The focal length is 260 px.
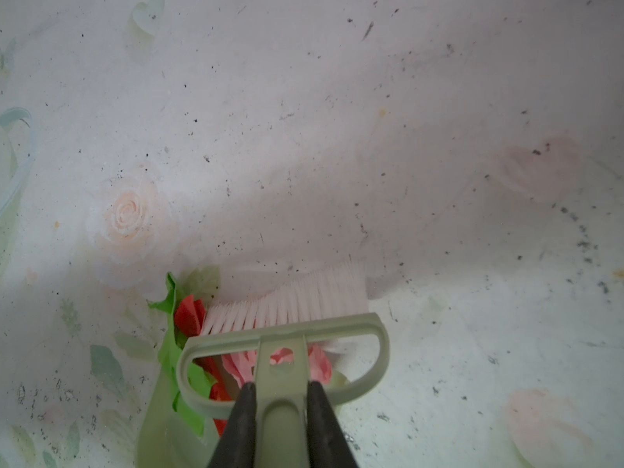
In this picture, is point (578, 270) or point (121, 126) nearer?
point (578, 270)

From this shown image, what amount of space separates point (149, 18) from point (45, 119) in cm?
14.2

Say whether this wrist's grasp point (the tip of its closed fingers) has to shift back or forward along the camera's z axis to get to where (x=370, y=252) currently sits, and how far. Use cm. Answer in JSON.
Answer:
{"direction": "forward", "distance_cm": 7.9}

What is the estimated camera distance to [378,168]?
0.563ft

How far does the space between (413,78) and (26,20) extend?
14.74 inches

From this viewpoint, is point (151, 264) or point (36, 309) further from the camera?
point (36, 309)

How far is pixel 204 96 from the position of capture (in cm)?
19.8

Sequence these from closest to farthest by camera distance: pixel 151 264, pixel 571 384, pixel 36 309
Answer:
pixel 571 384
pixel 151 264
pixel 36 309

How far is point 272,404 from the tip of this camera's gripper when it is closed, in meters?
0.01

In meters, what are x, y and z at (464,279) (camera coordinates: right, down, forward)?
(0.085, 0.025, 0.160)

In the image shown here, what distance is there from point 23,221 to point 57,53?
0.16 meters

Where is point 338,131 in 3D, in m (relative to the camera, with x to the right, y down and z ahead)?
(0.016, -0.062, 0.177)

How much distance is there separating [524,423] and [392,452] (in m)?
0.07

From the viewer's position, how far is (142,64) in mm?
212

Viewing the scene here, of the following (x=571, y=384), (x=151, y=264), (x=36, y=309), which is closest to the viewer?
(x=571, y=384)

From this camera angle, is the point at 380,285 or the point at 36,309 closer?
the point at 380,285

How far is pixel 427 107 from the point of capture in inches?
6.62

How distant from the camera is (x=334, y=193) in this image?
0.577 feet

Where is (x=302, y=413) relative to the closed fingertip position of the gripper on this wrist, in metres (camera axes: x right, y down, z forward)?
(0.009, -0.006, -0.016)

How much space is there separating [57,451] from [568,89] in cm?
46.1

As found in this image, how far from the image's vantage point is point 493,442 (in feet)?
0.50

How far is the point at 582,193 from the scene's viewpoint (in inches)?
5.99

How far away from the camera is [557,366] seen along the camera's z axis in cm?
14.9

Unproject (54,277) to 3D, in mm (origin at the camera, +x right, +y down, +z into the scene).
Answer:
(-248, 39, 223)

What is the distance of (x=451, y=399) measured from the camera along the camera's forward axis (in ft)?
0.52

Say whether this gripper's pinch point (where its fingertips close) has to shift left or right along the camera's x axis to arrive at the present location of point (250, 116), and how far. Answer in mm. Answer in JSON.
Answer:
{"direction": "left", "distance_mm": 33}

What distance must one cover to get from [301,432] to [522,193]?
0.528ft
